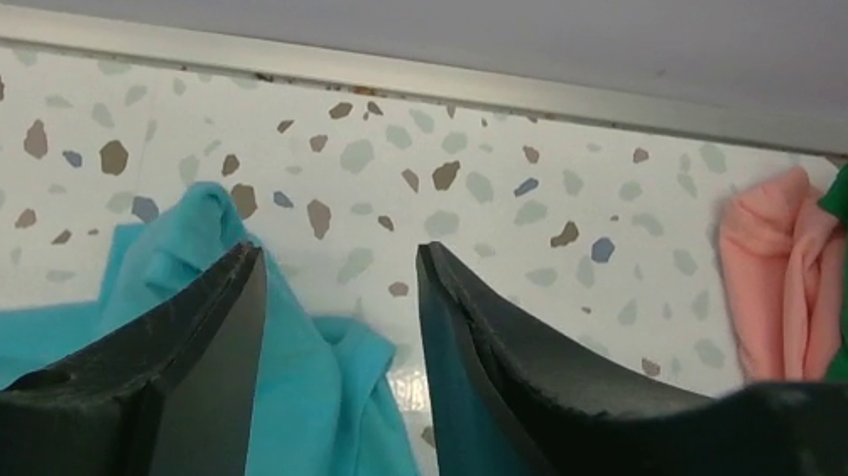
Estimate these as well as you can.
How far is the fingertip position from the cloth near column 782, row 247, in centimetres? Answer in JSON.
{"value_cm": 32.4}
